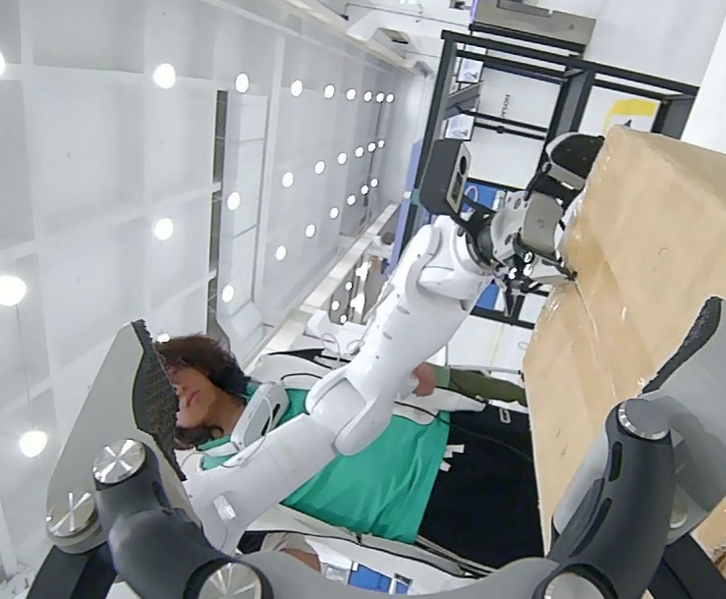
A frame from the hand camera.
Question: How far is point 714,110 from where the picture was taken (m)?
Answer: 0.464

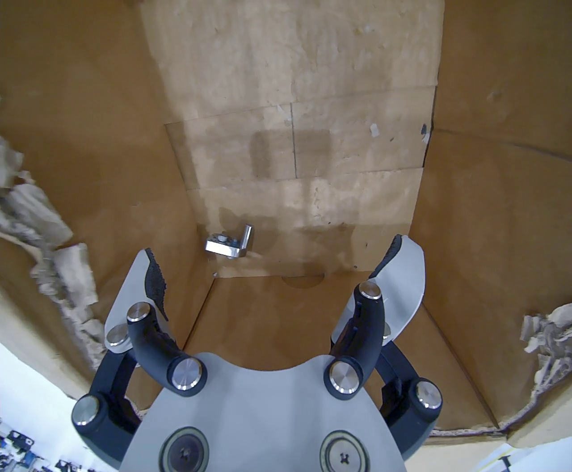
Question: How far is point 129,211 from where the picture was taken (m)?
Answer: 0.136

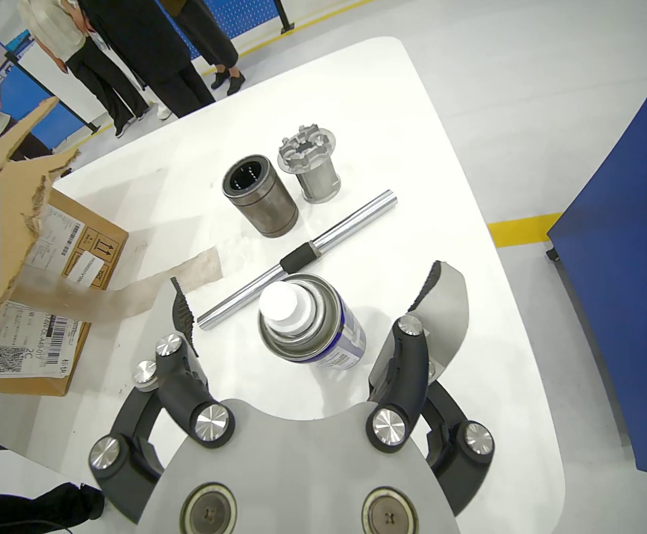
Question: How far is point 238,508 from where the picture was taken (m)?
Answer: 0.045

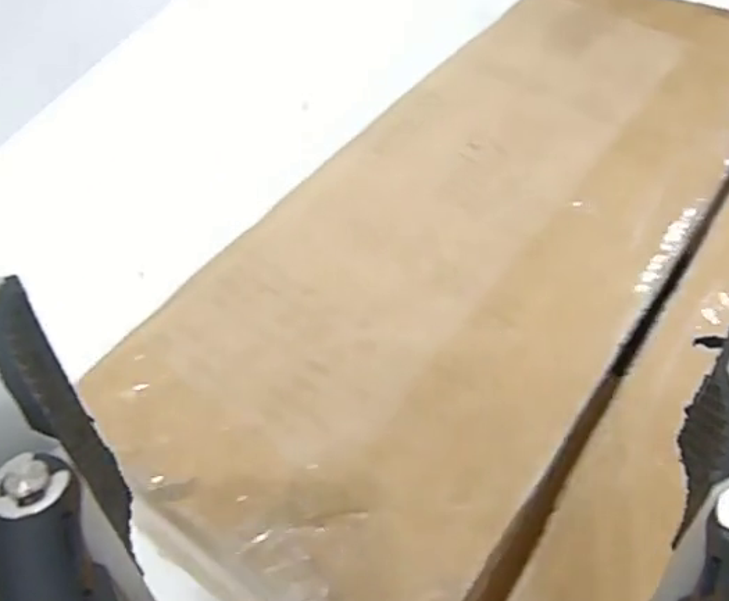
Question: How far is point 308,544 from where the picture was taken (m)?
Answer: 0.168

